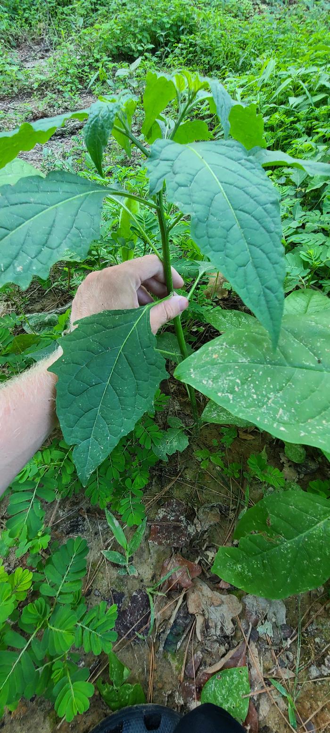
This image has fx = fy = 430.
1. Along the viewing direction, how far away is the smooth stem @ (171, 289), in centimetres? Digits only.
39.7
